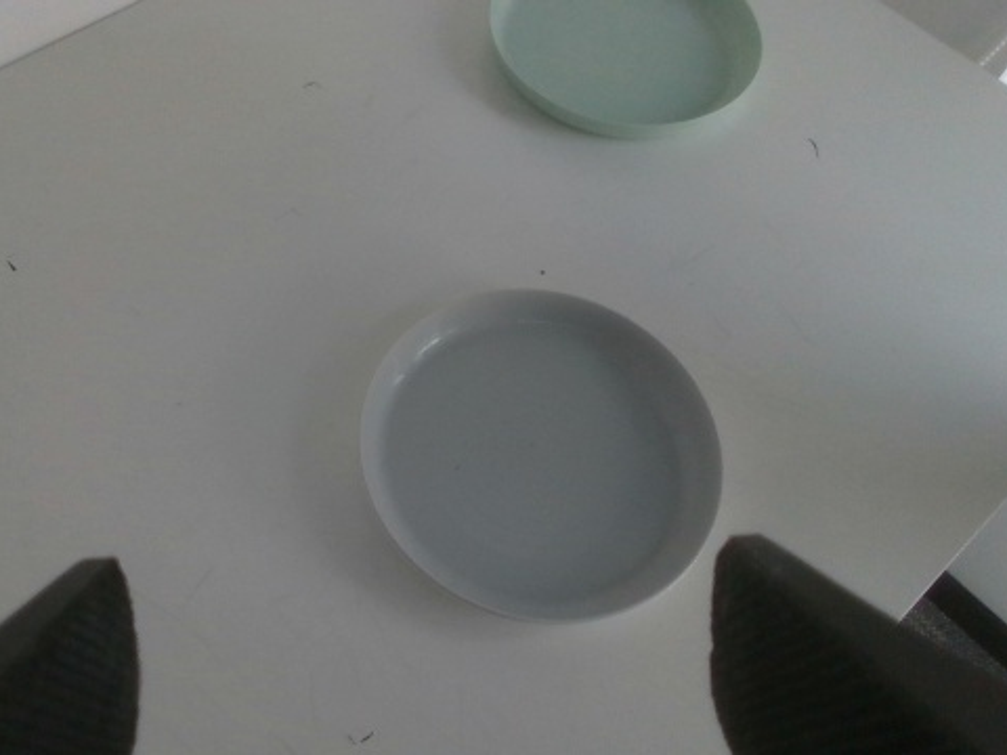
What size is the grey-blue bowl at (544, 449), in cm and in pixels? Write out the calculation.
Real size: about 18.3 cm
Edges: (361, 456), (720, 456)
Size in the image = 720 - 361 = 359 px
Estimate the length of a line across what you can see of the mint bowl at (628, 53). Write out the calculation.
Real size: about 17.9 cm
Edges: (502, 69), (758, 69)
Size in the image = 758 - 502 = 256 px
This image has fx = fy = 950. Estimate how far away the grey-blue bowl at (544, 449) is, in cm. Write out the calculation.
Depth = focal length * real size / size in the image = 950 * 18.3 / 359 = 48.4 cm
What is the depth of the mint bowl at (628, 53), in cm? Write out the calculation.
Depth = focal length * real size / size in the image = 950 * 17.9 / 256 = 66.4 cm
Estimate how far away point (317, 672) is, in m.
0.445
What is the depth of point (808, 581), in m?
0.101
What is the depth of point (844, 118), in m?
0.662
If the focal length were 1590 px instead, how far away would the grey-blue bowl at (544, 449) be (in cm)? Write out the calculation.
Depth = focal length * real size / size in the image = 1590 * 18.3 / 359 = 81.1 cm
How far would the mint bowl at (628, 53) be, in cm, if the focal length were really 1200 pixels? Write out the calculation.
Depth = focal length * real size / size in the image = 1200 * 17.9 / 256 = 83.9 cm
